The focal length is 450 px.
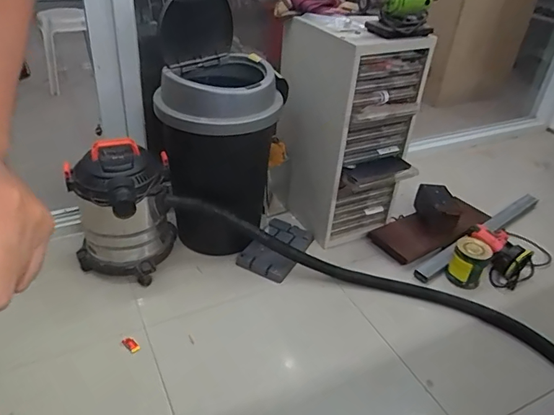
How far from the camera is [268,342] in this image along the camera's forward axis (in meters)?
1.391

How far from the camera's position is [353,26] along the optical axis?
127.4 cm

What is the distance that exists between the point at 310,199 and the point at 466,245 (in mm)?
515

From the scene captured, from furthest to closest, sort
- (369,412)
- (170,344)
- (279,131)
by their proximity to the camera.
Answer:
(279,131), (170,344), (369,412)

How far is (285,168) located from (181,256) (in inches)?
19.75

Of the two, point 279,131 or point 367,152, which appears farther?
point 279,131

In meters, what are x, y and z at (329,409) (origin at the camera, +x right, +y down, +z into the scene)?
(0.147, 0.564, 1.275)

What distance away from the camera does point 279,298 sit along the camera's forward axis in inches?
55.84

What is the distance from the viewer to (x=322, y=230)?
1559mm

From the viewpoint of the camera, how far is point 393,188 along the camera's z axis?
1.585m

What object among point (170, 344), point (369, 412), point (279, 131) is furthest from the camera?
point (279, 131)

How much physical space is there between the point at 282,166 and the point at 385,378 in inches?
31.95

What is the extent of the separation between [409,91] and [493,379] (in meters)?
0.827

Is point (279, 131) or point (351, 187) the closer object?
point (351, 187)

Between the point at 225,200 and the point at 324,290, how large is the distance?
1.373 ft

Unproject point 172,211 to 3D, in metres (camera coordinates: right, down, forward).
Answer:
(-0.352, 0.013, 1.494)

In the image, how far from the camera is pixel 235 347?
4.592ft

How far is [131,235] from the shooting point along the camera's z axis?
52.57 inches

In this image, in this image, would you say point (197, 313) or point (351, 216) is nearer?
point (197, 313)

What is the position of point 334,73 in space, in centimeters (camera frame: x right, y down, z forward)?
(16.1, -37.6, 126.1)

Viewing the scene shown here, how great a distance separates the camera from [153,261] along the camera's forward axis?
137.3 centimetres

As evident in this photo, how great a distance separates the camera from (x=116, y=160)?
1.232 metres

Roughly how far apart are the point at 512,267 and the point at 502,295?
12.1 centimetres
